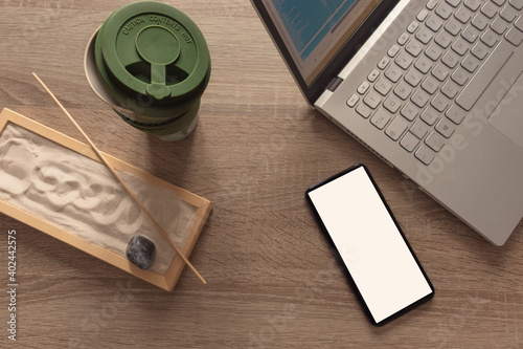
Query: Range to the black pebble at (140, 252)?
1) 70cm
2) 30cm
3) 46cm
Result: 1)
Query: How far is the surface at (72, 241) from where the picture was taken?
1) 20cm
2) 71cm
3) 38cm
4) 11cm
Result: 2)
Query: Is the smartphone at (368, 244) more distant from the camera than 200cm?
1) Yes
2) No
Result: 2)
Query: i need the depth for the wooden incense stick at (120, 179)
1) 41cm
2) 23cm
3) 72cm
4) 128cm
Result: 3)
